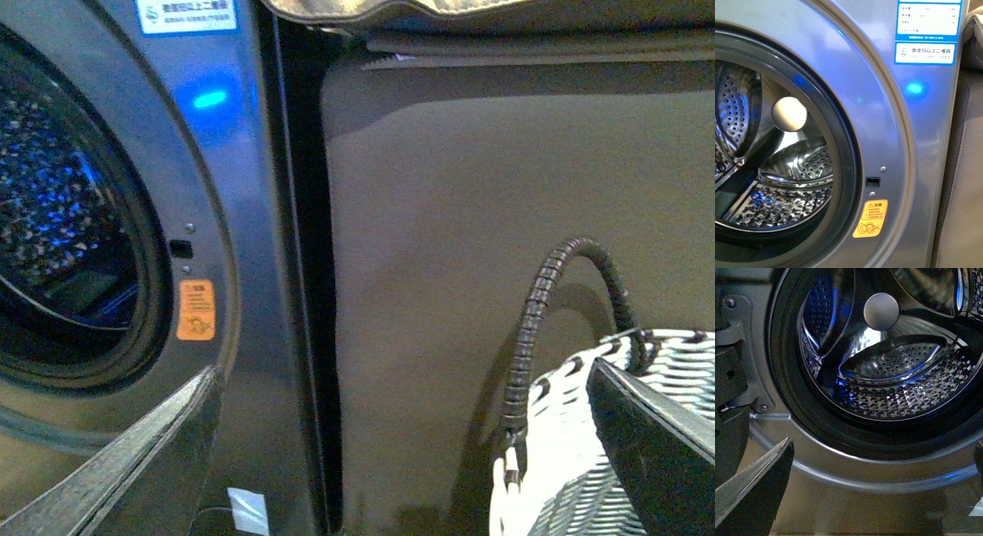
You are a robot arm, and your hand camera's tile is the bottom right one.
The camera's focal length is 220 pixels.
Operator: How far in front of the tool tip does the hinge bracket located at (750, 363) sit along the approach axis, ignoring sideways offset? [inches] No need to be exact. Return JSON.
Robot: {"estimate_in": 8}
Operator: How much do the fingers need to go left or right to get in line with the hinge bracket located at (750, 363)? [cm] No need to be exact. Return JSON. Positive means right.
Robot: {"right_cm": -15}
